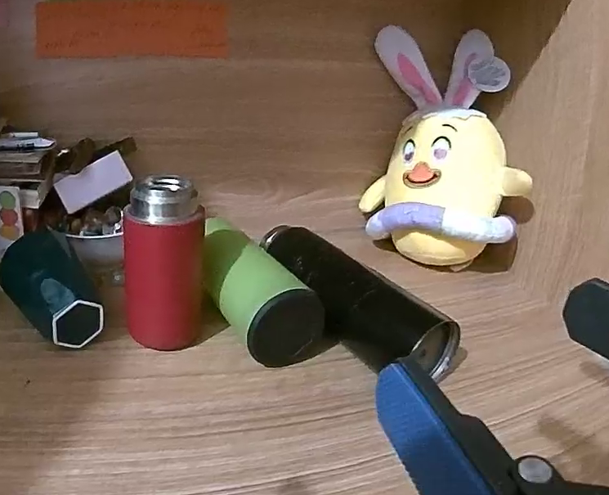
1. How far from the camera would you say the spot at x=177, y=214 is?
About 344 mm
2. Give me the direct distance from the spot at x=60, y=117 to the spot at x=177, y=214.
About 242 mm
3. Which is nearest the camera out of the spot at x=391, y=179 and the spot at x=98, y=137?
The spot at x=98, y=137
